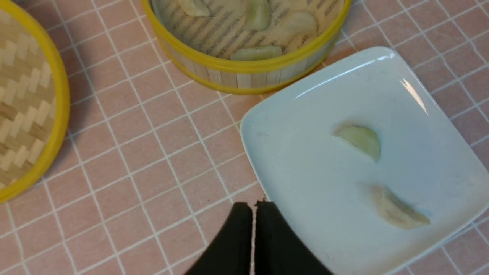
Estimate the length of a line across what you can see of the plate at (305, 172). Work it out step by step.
Actual size ≈ 24.3 cm
Edges: (299, 81), (430, 252)
Apparent size = √((430 − 299)² + (252 − 81)²) = 215 px
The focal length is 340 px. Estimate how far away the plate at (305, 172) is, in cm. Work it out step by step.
Distance from the camera = focal length × actual size / apparent size = 340 × 24.3 / 215 = 38.4 cm
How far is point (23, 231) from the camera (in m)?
0.40
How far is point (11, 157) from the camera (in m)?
0.41
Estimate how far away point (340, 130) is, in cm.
42.6
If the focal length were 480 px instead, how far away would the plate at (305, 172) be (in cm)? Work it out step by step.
Distance from the camera = focal length × actual size / apparent size = 480 × 24.3 / 215 = 54.3 cm
